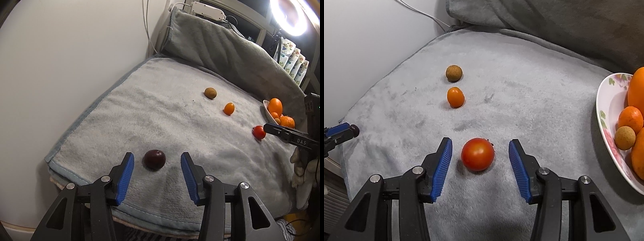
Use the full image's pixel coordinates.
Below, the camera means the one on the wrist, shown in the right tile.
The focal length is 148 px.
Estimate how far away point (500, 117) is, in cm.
17.8
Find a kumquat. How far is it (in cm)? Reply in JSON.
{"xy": [456, 97], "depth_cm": 19.5}
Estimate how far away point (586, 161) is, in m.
0.116
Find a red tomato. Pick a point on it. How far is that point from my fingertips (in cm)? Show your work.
Where the fingertips would meet: pixel (480, 145), depth ≈ 12.9 cm
Red tomato: pixel (478, 154), depth ≈ 12.4 cm
Ahead = object depth − fingertip depth = 12.4 − 12.9 = -0.5 cm
Right of the fingertips ≈ -0.2 cm
Down from the fingertips ≈ 0.7 cm
Straight-line distance = √(ahead² + right² + down²) = √((-0.5)² + (-0.2)² + 0.7²) = 0.9 cm
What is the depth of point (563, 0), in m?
0.172
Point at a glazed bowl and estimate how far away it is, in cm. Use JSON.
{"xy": [605, 120], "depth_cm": 11.6}
